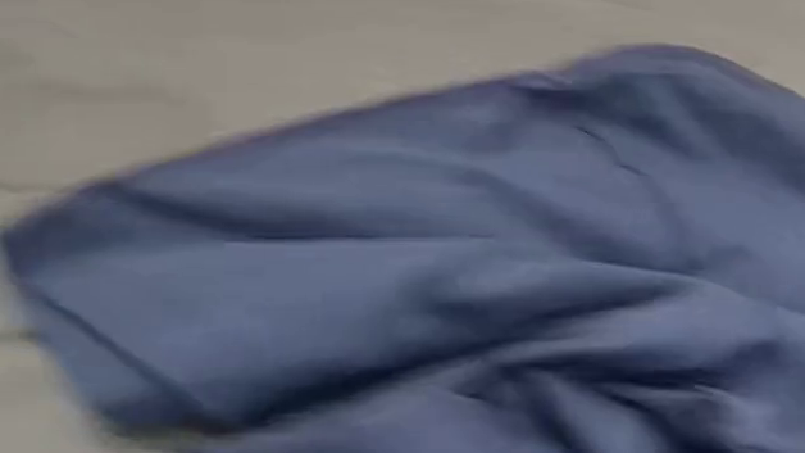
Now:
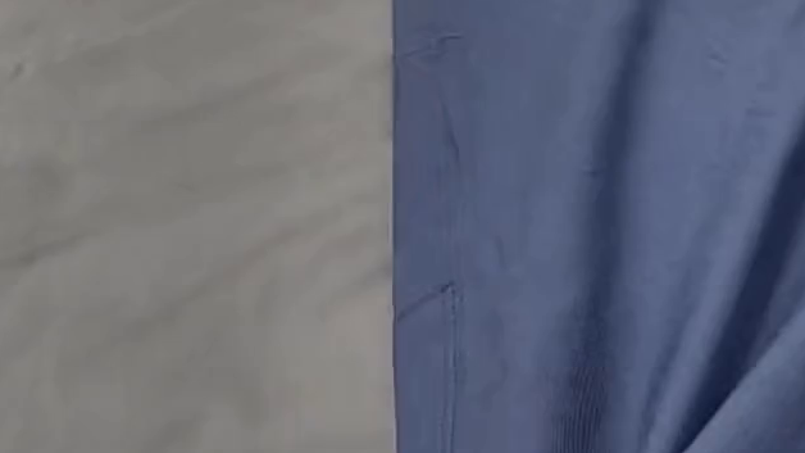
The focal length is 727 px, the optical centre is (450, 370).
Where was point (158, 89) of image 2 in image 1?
out of view
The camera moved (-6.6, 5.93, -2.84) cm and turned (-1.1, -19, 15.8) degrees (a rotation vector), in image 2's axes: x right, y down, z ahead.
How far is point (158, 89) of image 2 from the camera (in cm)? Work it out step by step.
Same point in image 1: out of view, so can't triangulate
Depth by eye ≈ 34.8 cm
